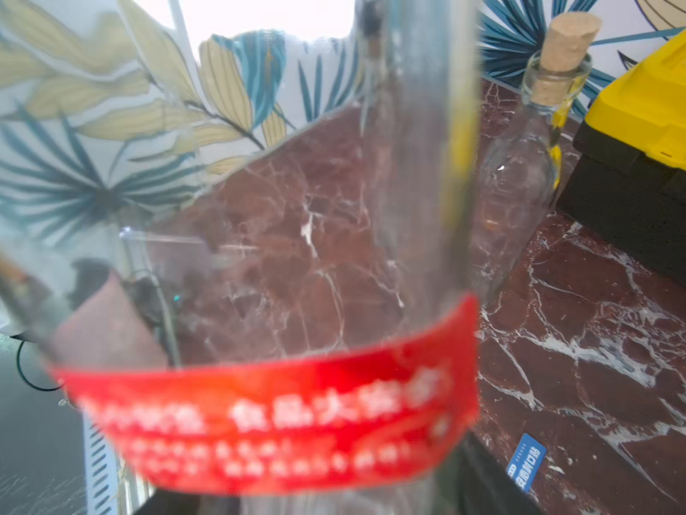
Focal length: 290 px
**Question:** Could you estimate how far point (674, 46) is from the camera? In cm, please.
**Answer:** 26.3cm.

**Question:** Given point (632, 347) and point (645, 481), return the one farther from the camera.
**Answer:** Point (632, 347).

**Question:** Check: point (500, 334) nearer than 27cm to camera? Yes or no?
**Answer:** No.

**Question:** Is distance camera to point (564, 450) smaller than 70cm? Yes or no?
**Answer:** Yes.

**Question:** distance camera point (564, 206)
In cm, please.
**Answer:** 39.2cm.

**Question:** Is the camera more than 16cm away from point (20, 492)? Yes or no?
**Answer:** Yes.

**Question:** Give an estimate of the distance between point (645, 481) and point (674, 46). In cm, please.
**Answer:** 35.8cm.

